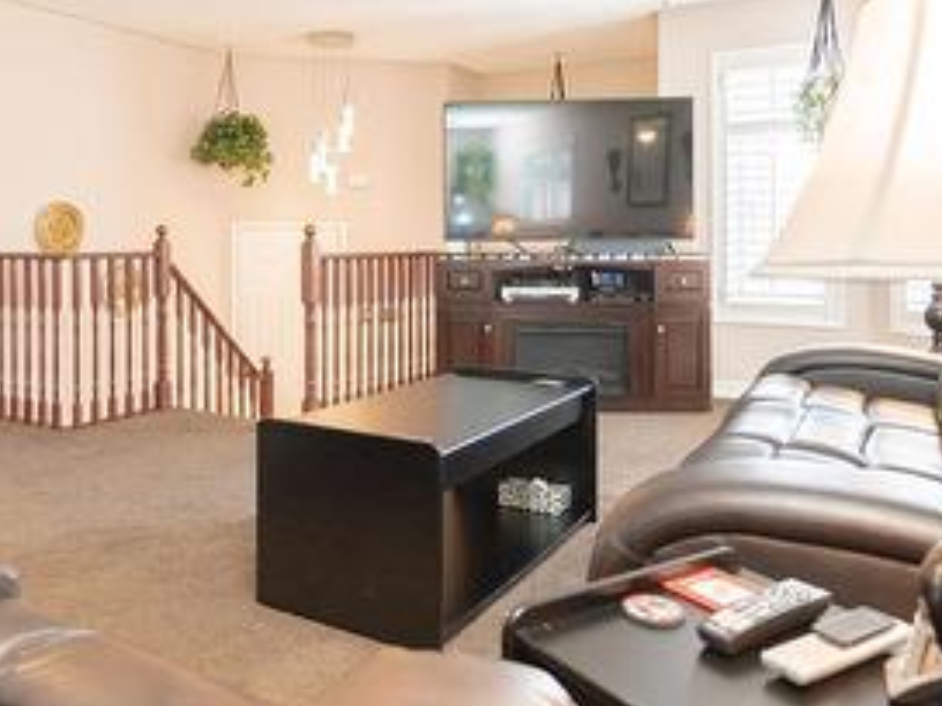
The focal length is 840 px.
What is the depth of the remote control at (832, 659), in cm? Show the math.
Edge pixels: (772, 674), (902, 621)
Physical size across the view ≈ 16.8 cm
Size in pixels = √((902 − 772)² + (674 − 621)²) = 140 px
Distance = focal length × physical size / size in pixels = 840 × 16.8 / 140 = 100.8 cm
